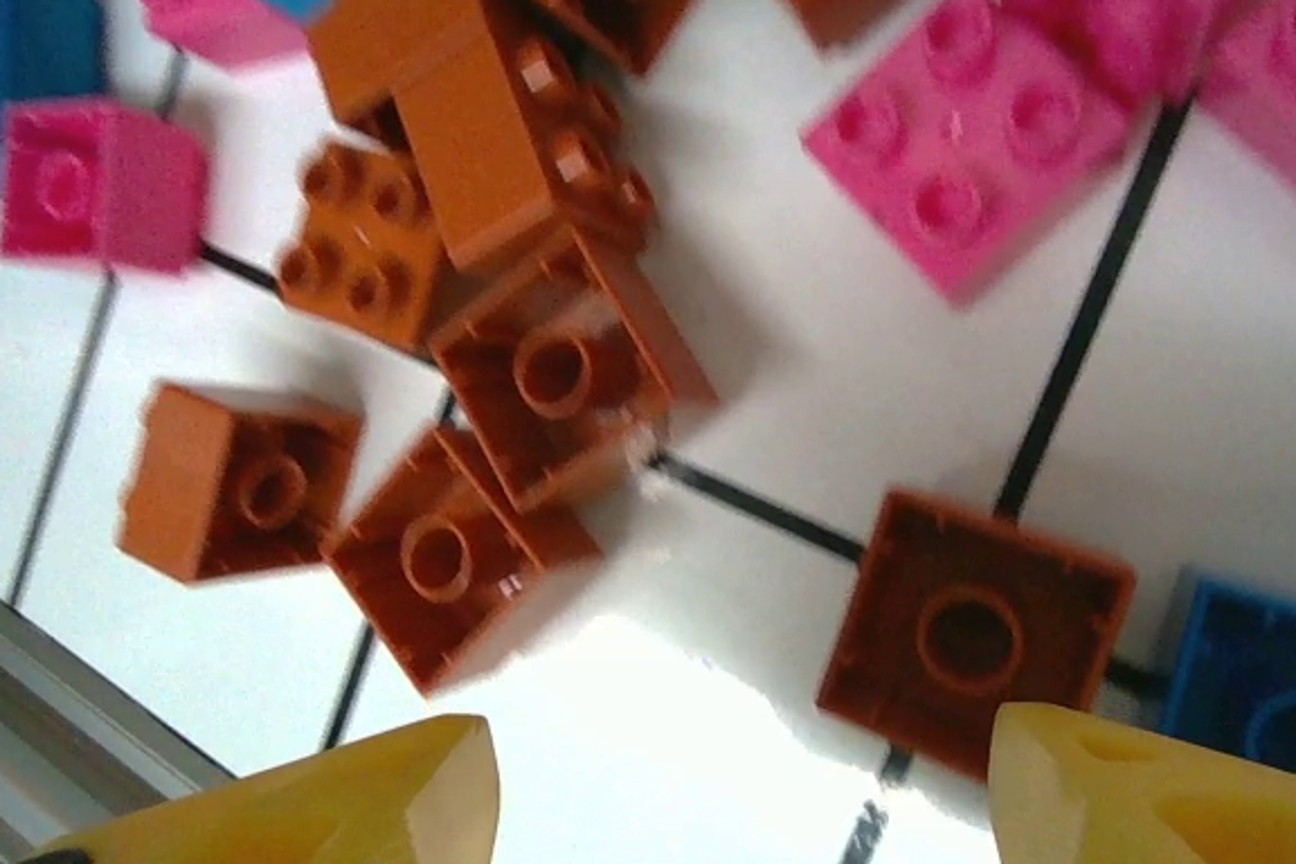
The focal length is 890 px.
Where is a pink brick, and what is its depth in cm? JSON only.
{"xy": [973, 129], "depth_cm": 11.8}
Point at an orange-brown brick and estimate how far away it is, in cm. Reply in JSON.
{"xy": [241, 471], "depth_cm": 15.6}
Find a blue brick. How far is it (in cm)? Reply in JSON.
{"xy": [1288, 685], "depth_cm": 10.6}
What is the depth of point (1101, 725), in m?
0.084
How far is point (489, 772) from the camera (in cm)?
9.1
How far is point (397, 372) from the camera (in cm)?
17.3
